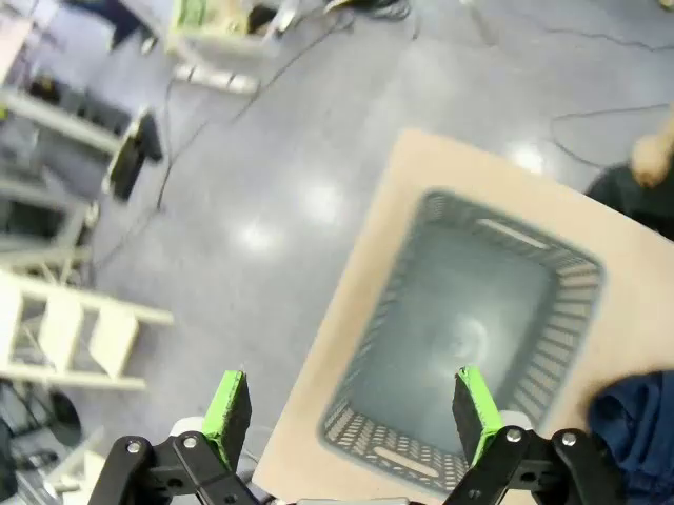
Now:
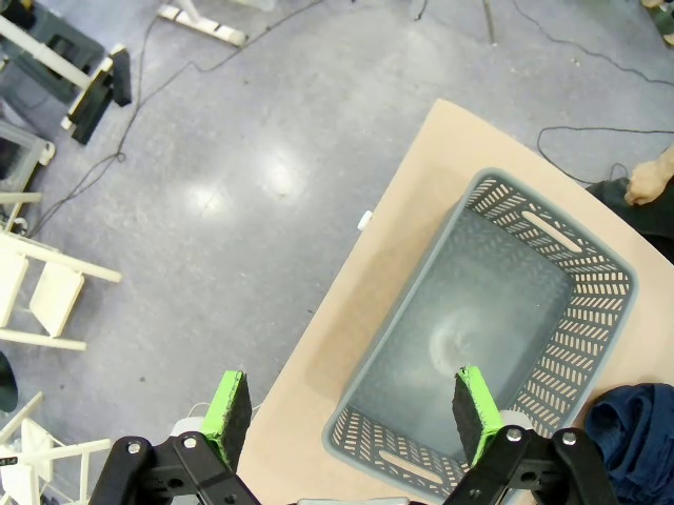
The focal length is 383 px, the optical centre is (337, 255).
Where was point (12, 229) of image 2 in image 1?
[66, 282]
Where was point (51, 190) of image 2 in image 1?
[99, 246]
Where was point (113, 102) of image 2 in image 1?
[146, 160]
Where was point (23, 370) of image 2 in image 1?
[86, 408]
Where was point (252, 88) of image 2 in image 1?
[272, 130]
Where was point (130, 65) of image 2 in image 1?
[156, 125]
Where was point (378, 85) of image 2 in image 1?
[389, 108]
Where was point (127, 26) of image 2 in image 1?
[148, 91]
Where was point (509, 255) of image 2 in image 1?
[487, 259]
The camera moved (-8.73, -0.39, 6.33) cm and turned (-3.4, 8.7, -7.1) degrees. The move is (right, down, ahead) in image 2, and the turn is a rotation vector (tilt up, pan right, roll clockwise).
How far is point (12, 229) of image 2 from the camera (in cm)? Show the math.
Match in image 1: (66, 282)
Lens distortion: too large to triangulate
Depth by eye ~ 132.1 cm
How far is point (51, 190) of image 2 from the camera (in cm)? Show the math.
Match in image 1: (99, 246)
Lens distortion: too large to triangulate
Depth by eye ~ 137.3 cm
